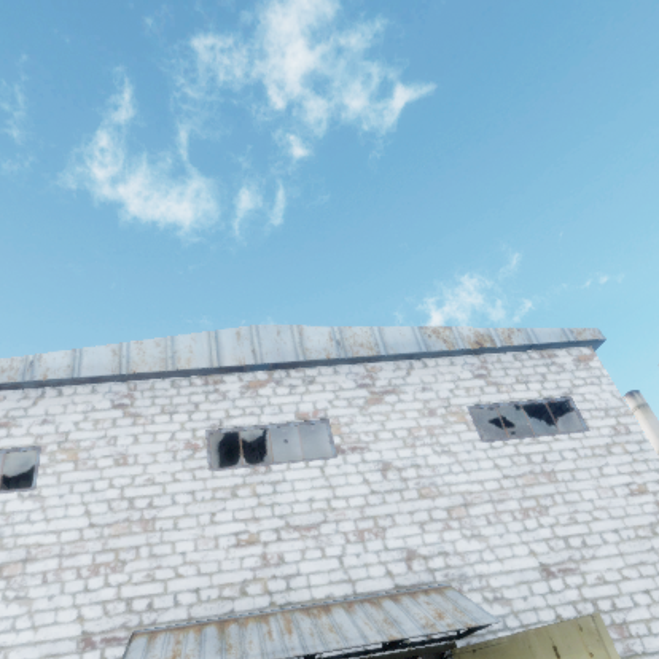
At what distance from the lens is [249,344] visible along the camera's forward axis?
12.7 metres

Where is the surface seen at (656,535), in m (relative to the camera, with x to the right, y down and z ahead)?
(7.13, 4.57, 11.15)

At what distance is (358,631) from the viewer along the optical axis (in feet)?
25.9

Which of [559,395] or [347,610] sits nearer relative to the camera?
[347,610]

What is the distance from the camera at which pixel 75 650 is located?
26.4 feet

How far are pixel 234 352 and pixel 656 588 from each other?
10.5 meters

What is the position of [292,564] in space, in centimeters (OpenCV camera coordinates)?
(-75, 469, 959)

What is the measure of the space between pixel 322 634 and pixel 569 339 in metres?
10.4

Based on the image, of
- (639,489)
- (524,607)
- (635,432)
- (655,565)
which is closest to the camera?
(524,607)

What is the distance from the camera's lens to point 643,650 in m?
9.50

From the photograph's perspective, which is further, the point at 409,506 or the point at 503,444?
the point at 503,444

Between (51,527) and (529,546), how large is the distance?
9817 mm

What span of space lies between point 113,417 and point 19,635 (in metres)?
4.61

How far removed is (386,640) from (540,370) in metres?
8.77

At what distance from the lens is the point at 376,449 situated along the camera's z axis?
1159 cm

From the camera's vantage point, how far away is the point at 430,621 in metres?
8.09

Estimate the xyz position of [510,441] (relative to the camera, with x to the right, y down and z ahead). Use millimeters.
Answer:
(4296, 2757, 12260)

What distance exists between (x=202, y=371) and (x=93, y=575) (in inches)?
199

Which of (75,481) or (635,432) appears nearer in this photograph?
(75,481)

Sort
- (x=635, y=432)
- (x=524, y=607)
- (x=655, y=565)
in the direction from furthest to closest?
(x=635, y=432) → (x=655, y=565) → (x=524, y=607)

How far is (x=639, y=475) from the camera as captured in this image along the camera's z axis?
12140 mm

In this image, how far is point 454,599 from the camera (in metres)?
8.97

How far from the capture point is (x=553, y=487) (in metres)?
11.6
